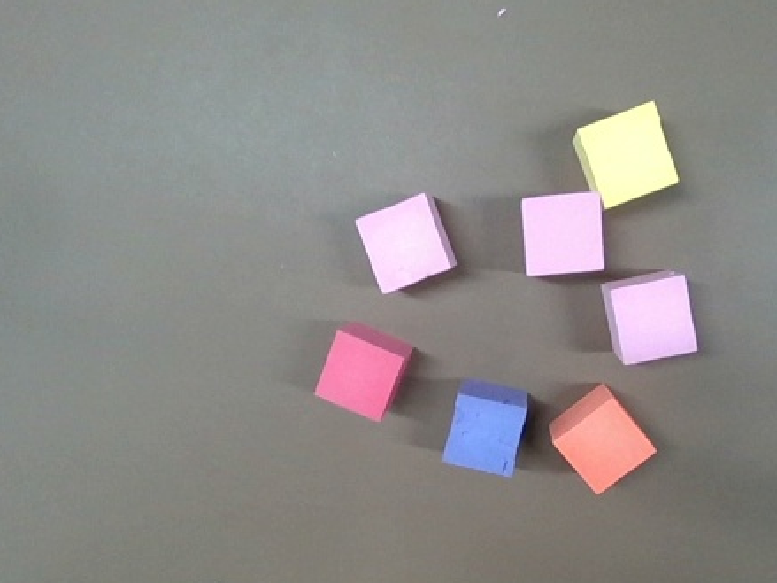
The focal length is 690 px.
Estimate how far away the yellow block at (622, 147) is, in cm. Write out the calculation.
Physical span ≈ 6.3 cm
Edges: (611, 115), (640, 195)
Span in the image = √((640 - 611)² + (195 - 115)²) = 85 px
Distance = focal length · physical span / span in the image = 690 · 6.3 / 85 = 51.1 cm
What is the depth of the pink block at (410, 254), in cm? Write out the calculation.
Physical span ≈ 6.2 cm
Edges: (392, 206), (420, 281)
Span in the image = √((420 - 392)² + (281 - 206)²) = 80 px
Distance = focal length · physical span / span in the image = 690 · 6.2 / 80 = 53.5 cm
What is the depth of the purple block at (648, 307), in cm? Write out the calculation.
Physical span ≈ 6.6 cm
Edges: (642, 277), (658, 358)
Span in the image = √((658 - 642)² + (358 - 277)²) = 83 px
Distance = focal length · physical span / span in the image = 690 · 6.6 / 83 = 54.9 cm
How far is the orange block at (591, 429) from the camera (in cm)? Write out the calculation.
Physical span ≈ 7.1 cm
Edges: (573, 406), (626, 472)
Span in the image = √((626 - 573)² + (472 - 406)²) = 85 px
Distance = focal length · physical span / span in the image = 690 · 7.1 / 85 = 57.6 cm
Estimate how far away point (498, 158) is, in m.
0.583
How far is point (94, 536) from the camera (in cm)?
67.2
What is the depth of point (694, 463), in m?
0.623
